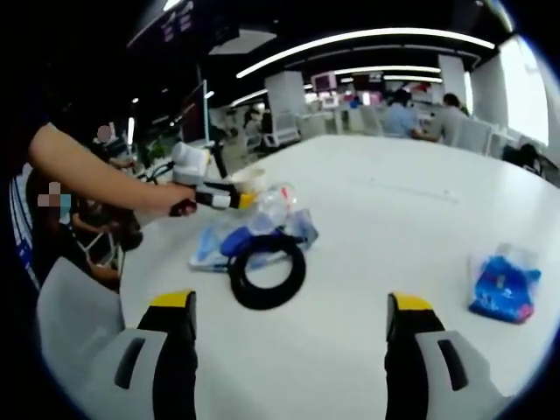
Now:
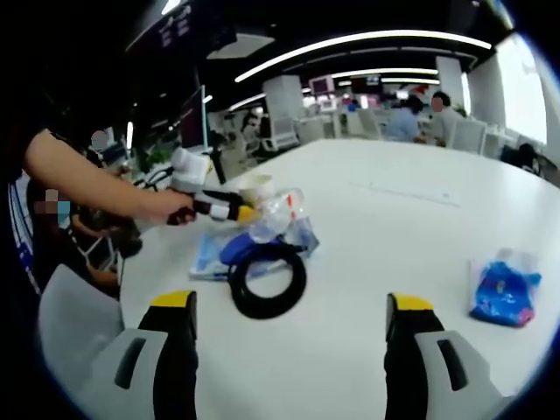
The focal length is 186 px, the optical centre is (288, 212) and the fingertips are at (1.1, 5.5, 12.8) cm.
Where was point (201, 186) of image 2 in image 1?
[202, 178]
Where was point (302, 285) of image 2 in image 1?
[301, 276]
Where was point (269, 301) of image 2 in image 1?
[269, 291]
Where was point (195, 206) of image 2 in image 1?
[197, 197]
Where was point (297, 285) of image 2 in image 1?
[297, 276]
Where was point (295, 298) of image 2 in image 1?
[294, 289]
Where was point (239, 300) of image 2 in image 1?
[238, 291]
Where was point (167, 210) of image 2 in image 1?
[169, 202]
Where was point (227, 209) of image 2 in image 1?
[229, 198]
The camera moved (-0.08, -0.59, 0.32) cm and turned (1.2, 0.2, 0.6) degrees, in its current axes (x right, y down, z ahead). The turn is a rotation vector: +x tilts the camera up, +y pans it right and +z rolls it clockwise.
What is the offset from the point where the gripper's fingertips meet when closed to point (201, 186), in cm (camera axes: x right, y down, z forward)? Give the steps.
Match in image 1: (202, 178)
Lens distortion: small
Without the rotation = (202, 178) rotated by (-1.2, -0.2, -0.6) degrees = (201, 183)
Disparity in y = 183 − 186 = -3 px, too small to triangulate
Depth ≈ 30.2 cm
Right of the camera ≈ -15.4 cm
Down from the camera ≈ -4.6 cm
Offset = (right, down, depth) − fingertips = (-15.4, -4.6, 30.2) − (1.1, 5.5, 12.8) = (-16.5, -10.1, 17.4) cm
Is that point where the fingertips would close? no
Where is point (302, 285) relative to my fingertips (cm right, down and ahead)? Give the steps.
Match in image 1: (301, 276)
Lens distortion: small
Without the rotation = (301, 276) rotated by (-1.2, -0.2, -0.6) degrees = (301, 280)
Disparity in y = 280 − 285 = -5 px, too small to triangulate
Depth ≈ 21.6 cm
Right of the camera ≈ 1.7 cm
Down from the camera ≈ 9.0 cm
Offset = (right, down, depth) − fingertips = (1.7, 9.0, 21.6) − (1.1, 5.5, 12.8) = (0.6, 3.5, 8.8) cm
Is that point where the fingertips would close? no
